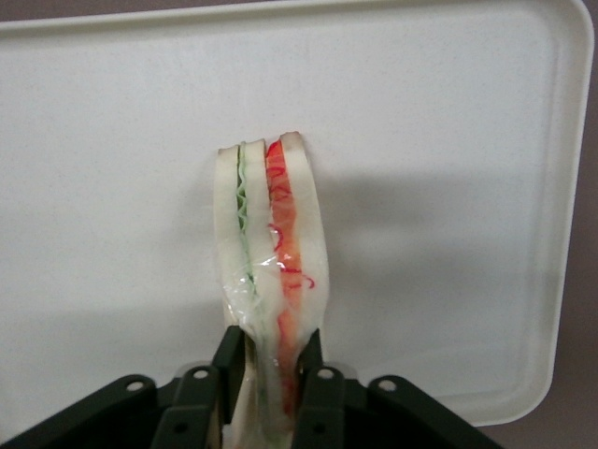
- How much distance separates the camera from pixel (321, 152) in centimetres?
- 20.4 cm
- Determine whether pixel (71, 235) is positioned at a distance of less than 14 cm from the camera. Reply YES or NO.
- NO
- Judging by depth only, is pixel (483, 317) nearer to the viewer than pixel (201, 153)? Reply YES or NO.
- NO
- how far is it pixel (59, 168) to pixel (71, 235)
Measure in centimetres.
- 3.8 cm
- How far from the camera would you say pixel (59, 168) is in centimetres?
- 20.0 cm
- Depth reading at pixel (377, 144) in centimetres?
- 20.5 cm
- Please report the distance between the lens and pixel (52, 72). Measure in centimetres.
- 18.7 cm
